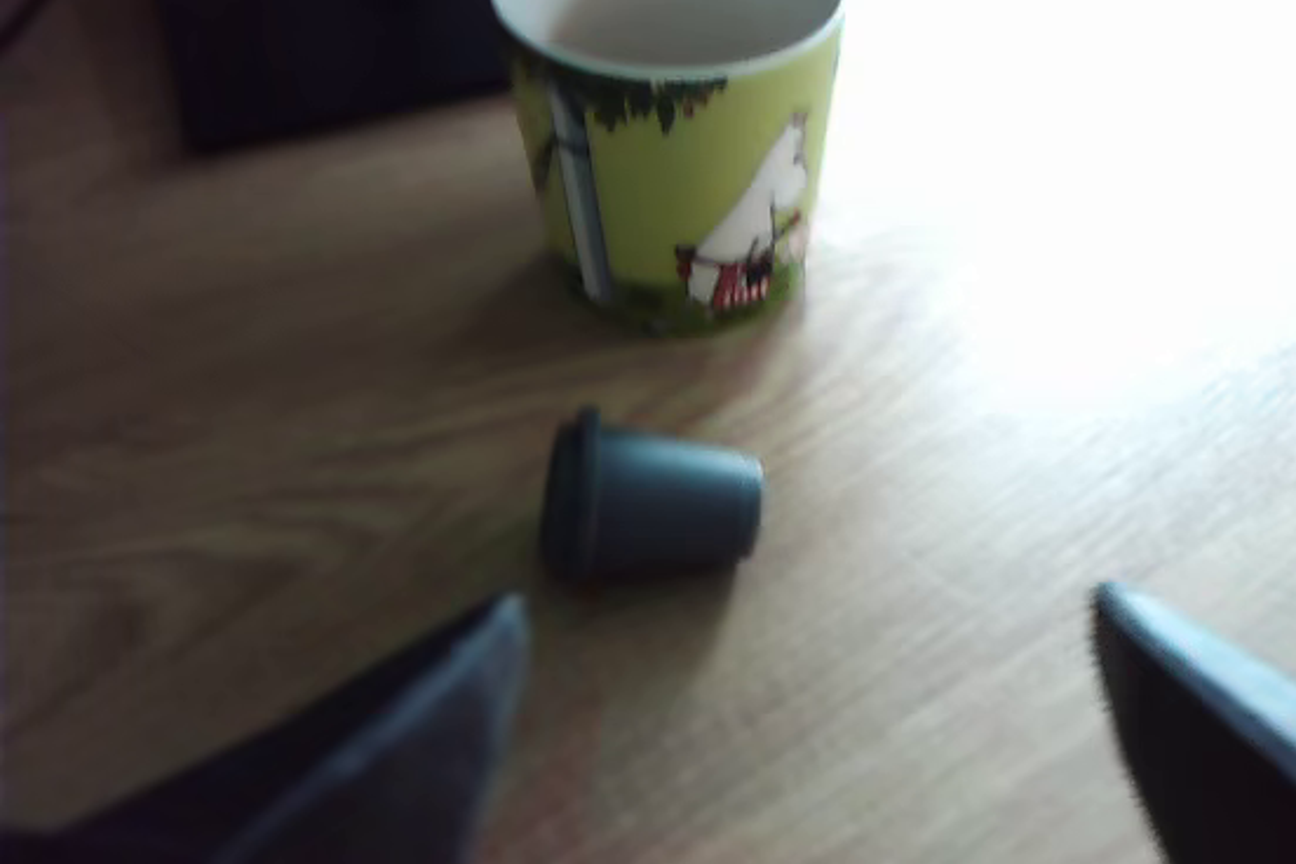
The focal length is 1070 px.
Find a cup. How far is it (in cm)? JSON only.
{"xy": [675, 34], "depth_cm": 29.1}
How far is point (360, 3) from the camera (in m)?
0.382
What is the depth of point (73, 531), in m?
0.232
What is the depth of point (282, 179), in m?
0.323
